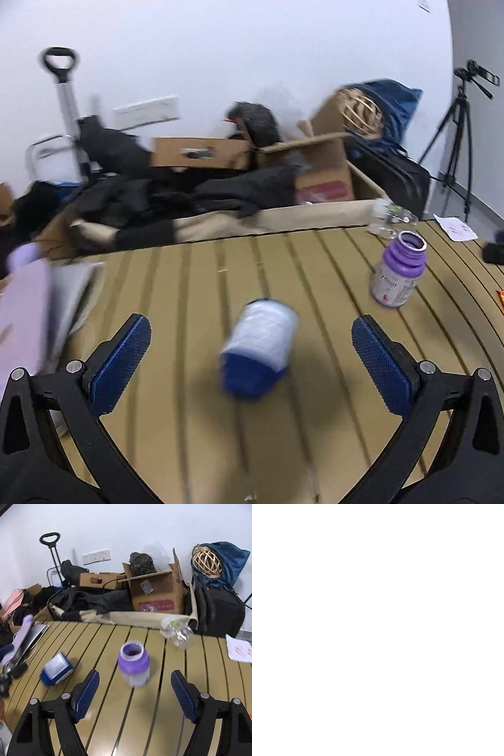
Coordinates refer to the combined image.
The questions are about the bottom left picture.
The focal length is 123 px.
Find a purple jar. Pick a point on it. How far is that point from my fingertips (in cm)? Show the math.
Where the fingertips would meet: at (136, 672), depth ≈ 12.9 cm
Purple jar: at (133, 663), depth ≈ 21.0 cm
Ahead = object depth - fingertip depth = 21.0 - 12.9 = 8.1 cm
Right of the fingertips ≈ -0.3 cm
Down from the fingertips ≈ 0.7 cm
Total distance = √(ahead² + right² + down²) = √(8.1² + (-0.3)² + 0.7²) = 8.1 cm
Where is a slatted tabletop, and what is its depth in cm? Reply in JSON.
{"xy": [206, 672], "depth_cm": 26.5}
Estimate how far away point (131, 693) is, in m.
0.257
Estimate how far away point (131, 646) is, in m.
0.233
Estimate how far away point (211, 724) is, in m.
0.044
